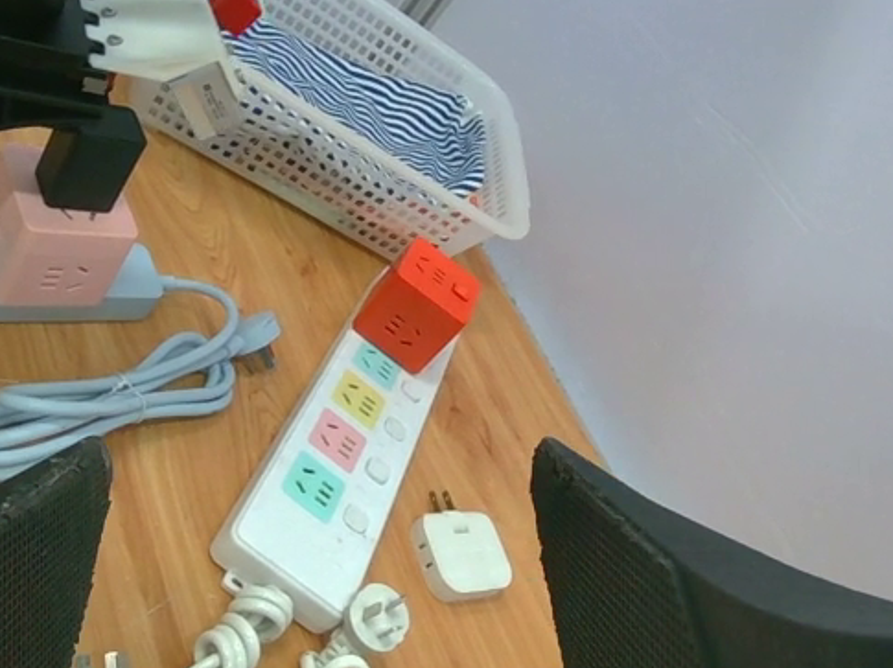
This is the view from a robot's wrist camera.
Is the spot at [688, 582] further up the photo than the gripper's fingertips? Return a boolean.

False

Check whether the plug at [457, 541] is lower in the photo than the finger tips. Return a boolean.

True

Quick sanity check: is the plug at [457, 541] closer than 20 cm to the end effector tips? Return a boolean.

False

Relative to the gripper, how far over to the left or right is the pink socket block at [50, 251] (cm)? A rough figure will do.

14 to the left

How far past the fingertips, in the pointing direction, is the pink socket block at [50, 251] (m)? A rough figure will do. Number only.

0.21

